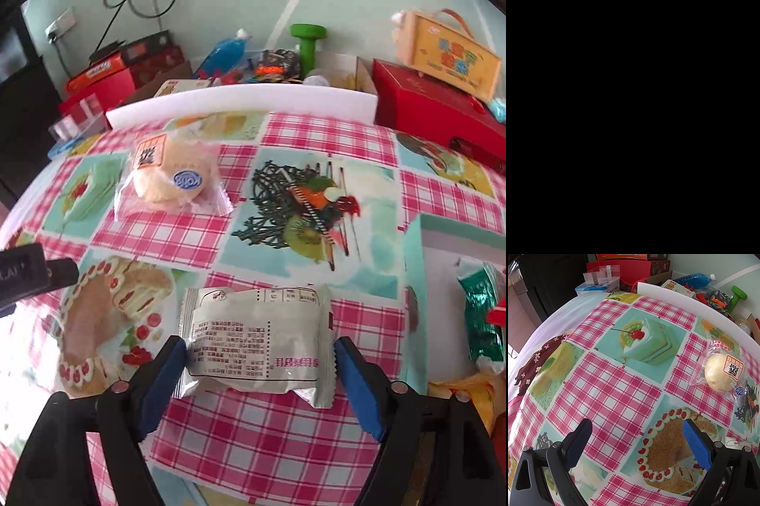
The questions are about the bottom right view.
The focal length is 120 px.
Estimate how far from the lens point 637,321 is. (in millimetres) No need to be exact. Spell it out.

One hundred ninety-three millimetres.

The white foam board at 701,312 nearer to the lens than point 568,446? (Y/N)

N.

Which lies at a shorter distance from the camera: point 580,310 or point 686,333?

Point 686,333.

between point 716,380 and point 546,383 which is further from camera

Point 546,383.

Point 635,374 — depth, in millimetres? No need to be exact. Spell it out.

One hundred sixty-one millimetres.

